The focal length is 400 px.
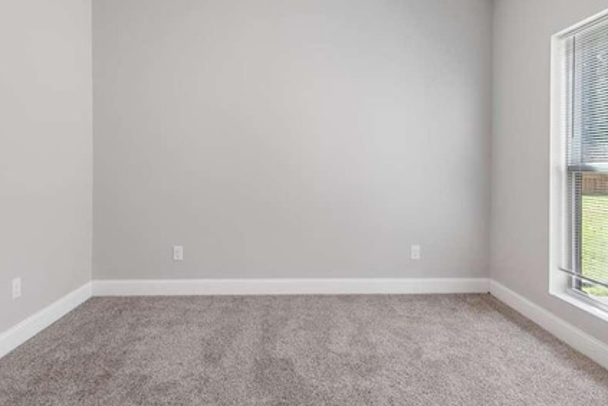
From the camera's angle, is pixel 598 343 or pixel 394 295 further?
pixel 394 295

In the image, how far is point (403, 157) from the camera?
3569 mm

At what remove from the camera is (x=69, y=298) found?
3198 mm

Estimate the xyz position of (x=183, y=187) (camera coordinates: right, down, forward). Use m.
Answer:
(-1.06, -0.14, 3.53)

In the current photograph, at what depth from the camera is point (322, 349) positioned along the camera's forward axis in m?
2.57

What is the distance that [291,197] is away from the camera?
3.58 meters

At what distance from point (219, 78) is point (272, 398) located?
99.9 inches

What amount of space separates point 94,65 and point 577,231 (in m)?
3.93

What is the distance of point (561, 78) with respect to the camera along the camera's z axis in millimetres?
2729

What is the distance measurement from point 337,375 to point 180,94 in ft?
8.35

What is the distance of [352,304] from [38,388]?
2.16m

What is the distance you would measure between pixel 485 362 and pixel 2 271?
2.89 metres

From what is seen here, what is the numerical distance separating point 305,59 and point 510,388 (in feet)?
9.06

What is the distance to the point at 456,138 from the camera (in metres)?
3.57

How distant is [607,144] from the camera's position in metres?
2.40

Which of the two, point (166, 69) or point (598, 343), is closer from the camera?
point (598, 343)

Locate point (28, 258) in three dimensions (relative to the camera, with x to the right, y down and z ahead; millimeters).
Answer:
(-1804, 352, 2671)

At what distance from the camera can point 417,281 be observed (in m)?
3.67

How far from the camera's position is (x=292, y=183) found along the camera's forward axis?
3561 mm

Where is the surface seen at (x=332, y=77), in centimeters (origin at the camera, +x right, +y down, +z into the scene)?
(25, -112, 349)
